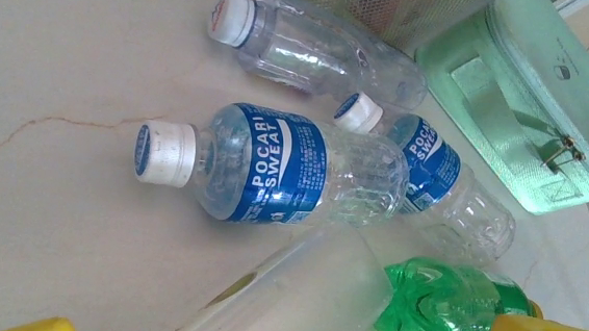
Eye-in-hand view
If the blue-labelled bottle near x=454, y=211 tows the Pocari Sweat bottle near x=264, y=164 behind it, which way is the pair heading in the image, right or left?

right

A vertical partition drawn in the image halfway between the blue-labelled bottle near x=454, y=211 and the Pocari Sweat bottle near x=264, y=164 splits the picture in two. Which part holds the blue-labelled bottle near x=454, y=211: left or right?

right

